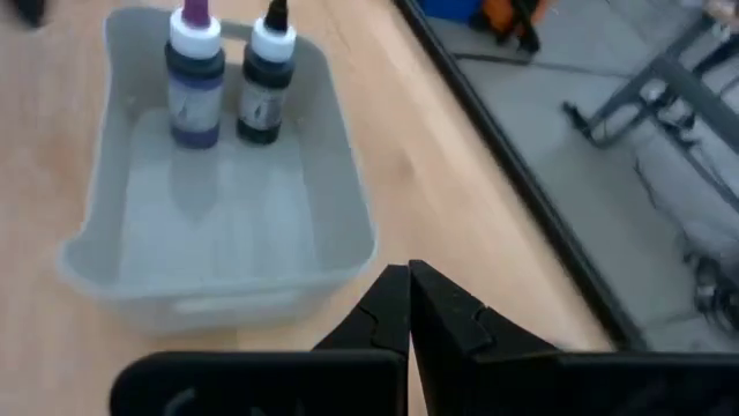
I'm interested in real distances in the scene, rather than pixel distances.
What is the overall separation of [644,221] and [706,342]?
25.59 inches

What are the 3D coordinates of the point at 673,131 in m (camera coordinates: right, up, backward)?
(1.866, 0.493, -2.284)

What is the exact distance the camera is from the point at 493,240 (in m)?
0.347

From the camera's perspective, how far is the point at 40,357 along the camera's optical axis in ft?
0.609

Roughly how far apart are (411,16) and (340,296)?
41.8 cm

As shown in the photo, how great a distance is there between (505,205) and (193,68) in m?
0.300

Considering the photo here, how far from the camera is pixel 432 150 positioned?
15.17 inches

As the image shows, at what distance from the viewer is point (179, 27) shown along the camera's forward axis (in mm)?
207

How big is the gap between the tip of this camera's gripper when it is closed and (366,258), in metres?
0.090

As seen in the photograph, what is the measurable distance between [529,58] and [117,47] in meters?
2.890

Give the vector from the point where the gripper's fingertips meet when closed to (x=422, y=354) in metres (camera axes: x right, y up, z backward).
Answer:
(0.001, -0.015, 0.022)

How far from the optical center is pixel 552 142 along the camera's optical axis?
212.1cm

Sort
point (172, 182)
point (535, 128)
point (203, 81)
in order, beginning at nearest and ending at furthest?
point (203, 81)
point (172, 182)
point (535, 128)

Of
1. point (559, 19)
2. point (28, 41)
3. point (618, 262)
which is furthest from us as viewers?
point (559, 19)

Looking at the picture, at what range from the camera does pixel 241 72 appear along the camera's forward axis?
265 millimetres

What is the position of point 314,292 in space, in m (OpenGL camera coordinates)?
(-0.031, -0.044, -0.203)

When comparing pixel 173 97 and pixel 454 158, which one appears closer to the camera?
pixel 173 97

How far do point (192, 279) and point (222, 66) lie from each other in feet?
0.447

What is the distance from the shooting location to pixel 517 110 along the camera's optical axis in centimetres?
217.3

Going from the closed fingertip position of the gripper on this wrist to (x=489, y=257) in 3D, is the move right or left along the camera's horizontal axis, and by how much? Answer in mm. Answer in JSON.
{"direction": "right", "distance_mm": 95}

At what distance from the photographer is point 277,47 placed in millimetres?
237

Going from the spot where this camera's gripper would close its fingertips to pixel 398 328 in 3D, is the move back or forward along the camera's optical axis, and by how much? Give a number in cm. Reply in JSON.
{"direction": "back", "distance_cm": 4.3}

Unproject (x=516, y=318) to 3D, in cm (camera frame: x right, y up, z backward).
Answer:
(12.0, -8.9, -30.8)

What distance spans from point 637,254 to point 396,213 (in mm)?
2023

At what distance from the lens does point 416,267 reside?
10.0 cm

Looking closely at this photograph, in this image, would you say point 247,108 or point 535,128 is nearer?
point 247,108

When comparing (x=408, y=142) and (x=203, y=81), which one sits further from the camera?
(x=408, y=142)
